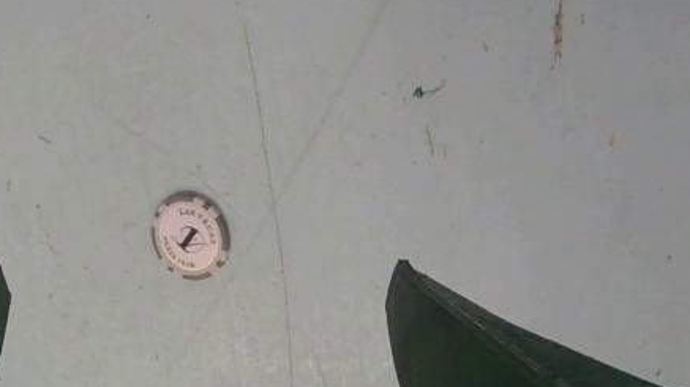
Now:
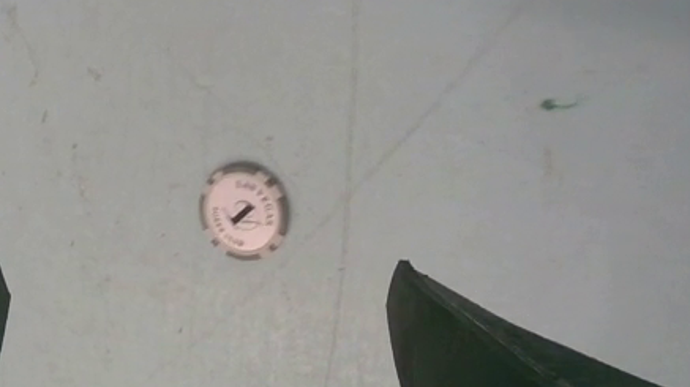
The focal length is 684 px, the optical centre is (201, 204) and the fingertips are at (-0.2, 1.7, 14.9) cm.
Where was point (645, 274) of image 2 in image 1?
[530, 224]
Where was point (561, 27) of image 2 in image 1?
[414, 25]
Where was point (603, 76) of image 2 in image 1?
[457, 59]
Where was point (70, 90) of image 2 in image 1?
[26, 158]
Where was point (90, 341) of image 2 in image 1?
[81, 384]
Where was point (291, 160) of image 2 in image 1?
[220, 182]
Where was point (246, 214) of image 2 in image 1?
[192, 237]
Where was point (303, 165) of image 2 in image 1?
[232, 184]
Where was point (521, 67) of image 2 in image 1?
[391, 63]
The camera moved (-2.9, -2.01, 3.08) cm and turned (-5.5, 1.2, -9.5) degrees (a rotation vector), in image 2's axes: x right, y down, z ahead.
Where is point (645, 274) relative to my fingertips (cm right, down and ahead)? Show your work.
Same point in image 1: (530, 224)
Lens distortion: small
Corrected for the turn = (530, 224) rotated by (5.5, -1.2, 9.5) degrees = (510, 211)
Shift in x = 510 − 645 = -135 px
Pixels from centre = 510 − 201 = 309 px
Depth = (focal length × move right − pixels from centre × move ahead) ÷ shift = (684 × (-2.9) − 309 × 3.08) ÷ (-135) = (-1983.6 − 951.72) ÷ (-135) = -2935.32 ÷ (-135) = 21.7 cm
Right of the camera ≈ 14.3 cm
Down from the camera ≈ 2.2 cm
From the fingertips = (right, down, depth) − fingertips = (14.3, 2.2, 21.7) − (-0.2, 1.7, 14.9) = (14.5, 0.5, 6.8) cm
If I closed now, would that point be between the fingertips? no
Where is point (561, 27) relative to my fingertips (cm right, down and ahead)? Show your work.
Same point in image 1: (414, 25)
Lens distortion: small
Corrected for the turn = (414, 25) rotated by (5.5, -1.2, 9.5) degrees = (437, -8)
Shift in x = 437 − 561 = -124 px
Pixels from centre = 437 − 201 = 236 px
Depth = (focal length × move right − pixels from centre × move ahead) ÷ shift = (684 × (-2.9) − 236 × 3.08) ÷ (-124) = (-1983.6 − 726.88) ÷ (-124) = -2710.48 ÷ (-124) = 21.9 cm
Right of the camera ≈ 11.7 cm
Down from the camera ≈ -5.7 cm
From the fingertips = (right, down, depth) − fingertips = (11.7, -5.7, 21.9) − (-0.2, 1.7, 14.9) = (11.9, -7.4, 7.0) cm
If I closed now, would that point be between the fingertips? no
